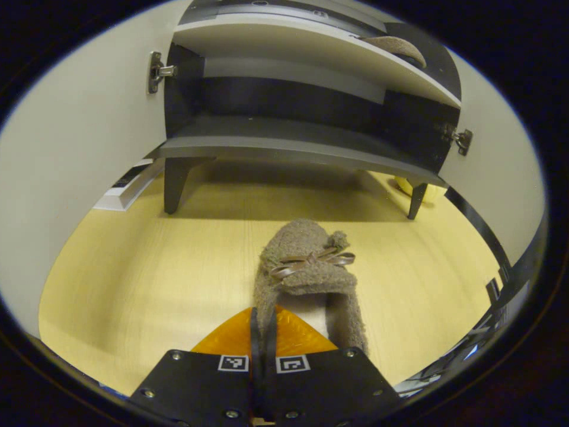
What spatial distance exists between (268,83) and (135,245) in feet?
1.484

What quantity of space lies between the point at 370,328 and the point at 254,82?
1.782 feet

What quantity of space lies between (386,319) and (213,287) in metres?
0.226

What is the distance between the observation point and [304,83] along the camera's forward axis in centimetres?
34.4

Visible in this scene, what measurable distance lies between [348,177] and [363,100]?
24.9 cm

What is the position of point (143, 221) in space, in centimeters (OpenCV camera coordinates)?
(-22.8, 1.4, 24.6)

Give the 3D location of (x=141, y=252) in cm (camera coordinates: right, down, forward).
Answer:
(-19.5, 6.2, 20.2)

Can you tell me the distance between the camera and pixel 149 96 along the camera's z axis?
118 mm

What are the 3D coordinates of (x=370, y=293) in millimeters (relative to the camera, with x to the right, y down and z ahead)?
(119, 119, 217)

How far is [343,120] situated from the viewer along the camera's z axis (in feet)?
1.408

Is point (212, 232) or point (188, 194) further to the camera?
point (188, 194)

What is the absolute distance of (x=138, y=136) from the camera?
12.6 cm

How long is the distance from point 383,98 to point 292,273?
550 mm

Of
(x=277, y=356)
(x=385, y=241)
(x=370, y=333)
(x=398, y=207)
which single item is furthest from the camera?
(x=398, y=207)

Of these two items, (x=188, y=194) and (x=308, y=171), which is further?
(x=308, y=171)

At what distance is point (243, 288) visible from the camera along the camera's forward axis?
197mm

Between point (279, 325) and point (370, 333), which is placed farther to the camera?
point (370, 333)

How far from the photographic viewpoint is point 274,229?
282 millimetres

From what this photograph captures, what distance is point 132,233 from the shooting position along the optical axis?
22.2 centimetres

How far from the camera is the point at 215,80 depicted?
0.303 m

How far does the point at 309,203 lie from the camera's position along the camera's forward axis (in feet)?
1.147

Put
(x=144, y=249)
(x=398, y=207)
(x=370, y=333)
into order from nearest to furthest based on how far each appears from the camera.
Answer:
(x=370, y=333) < (x=144, y=249) < (x=398, y=207)

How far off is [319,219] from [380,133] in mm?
379
